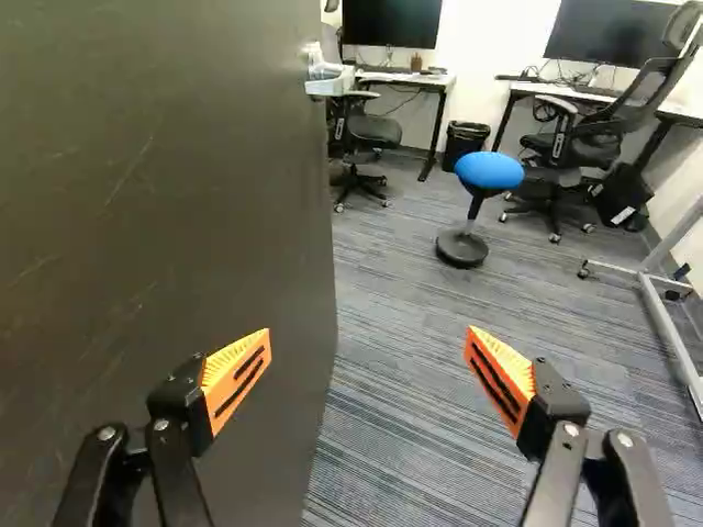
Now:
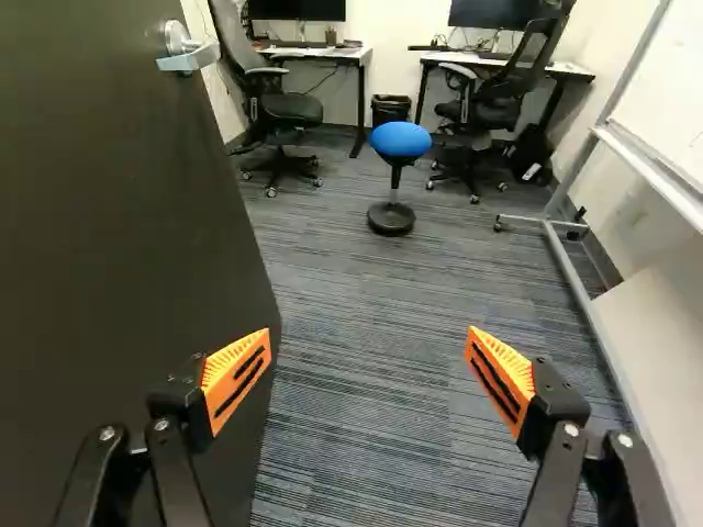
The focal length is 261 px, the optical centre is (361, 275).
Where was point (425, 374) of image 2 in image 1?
[495, 435]
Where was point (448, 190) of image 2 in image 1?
[524, 225]
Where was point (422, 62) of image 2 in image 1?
[510, 92]
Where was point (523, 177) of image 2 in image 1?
[612, 220]
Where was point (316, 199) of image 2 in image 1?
[383, 219]
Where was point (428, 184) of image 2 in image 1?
[502, 217]
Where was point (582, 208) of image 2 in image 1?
[686, 265]
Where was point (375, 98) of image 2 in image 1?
[452, 124]
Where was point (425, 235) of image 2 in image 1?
[498, 272]
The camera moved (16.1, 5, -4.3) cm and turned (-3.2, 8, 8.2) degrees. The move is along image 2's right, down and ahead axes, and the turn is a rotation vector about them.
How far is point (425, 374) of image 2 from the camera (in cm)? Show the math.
Match in image 1: (495, 435)
Lens distortion: small
With the camera's turn undone = (495, 435) rotated by (3.2, -8, -8.2) degrees = (467, 390)
Shift in x = 467 - 425 = 42 px
Pixels from centre = 467 - 361 = 106 px
Depth = (focal length * move right - pixels from centre * move ahead) / shift = (261 * 16.1 - 106 * (-4.3)) / 42 = (4202.1 - (-455.8)) / 42 = 4657.9 / 42 = 110.9 cm
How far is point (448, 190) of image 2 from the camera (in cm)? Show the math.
Match in image 1: (524, 225)
Lens distortion: small
With the camera's turn undone = (524, 225) rotated by (3.2, -8, -8.2) degrees = (470, 195)
Shift in x = 470 - 448 = 22 px
Pixels from centre = 470 - 361 = 109 px
Depth = (focal length * move right - pixels from centre * move ahead) / shift = (261 * 16.1 - 109 * (-4.3)) / 22 = (4202.1 - (-468.7)) / 22 = 4670.8 / 22 = 212.3 cm
